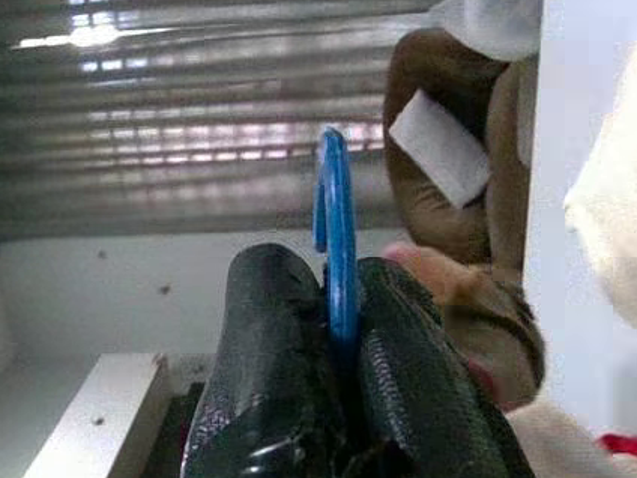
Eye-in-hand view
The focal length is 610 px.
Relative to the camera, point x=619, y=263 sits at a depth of 283 millimetres.
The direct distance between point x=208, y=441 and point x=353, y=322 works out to 22 millimetres.
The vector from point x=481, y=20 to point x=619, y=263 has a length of 996 millimetres.
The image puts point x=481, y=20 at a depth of 1166 millimetres.
